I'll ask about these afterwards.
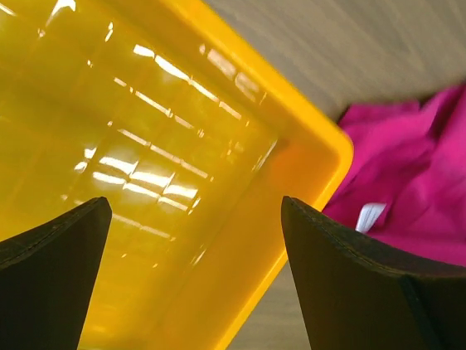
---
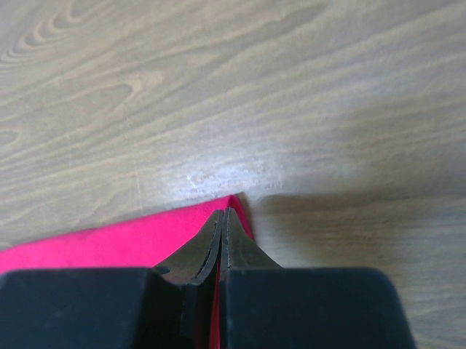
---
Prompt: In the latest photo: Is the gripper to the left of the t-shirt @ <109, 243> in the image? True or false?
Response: False

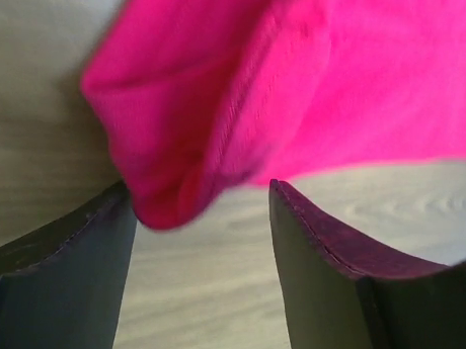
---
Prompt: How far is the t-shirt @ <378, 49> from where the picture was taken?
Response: 18.6 centimetres

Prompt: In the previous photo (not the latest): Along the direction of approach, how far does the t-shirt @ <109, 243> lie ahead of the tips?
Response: 2.1 centimetres

